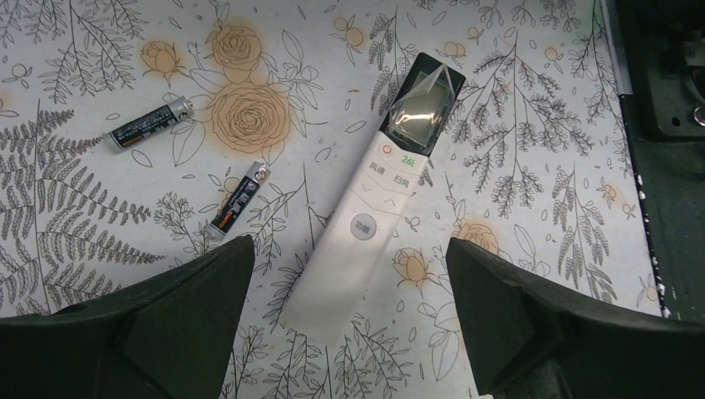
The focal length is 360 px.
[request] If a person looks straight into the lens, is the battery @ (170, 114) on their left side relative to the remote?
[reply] No.
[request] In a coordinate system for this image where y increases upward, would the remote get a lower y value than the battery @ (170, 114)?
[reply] Yes.
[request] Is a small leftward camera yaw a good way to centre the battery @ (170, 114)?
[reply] Yes.
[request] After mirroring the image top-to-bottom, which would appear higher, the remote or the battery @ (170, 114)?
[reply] The remote.
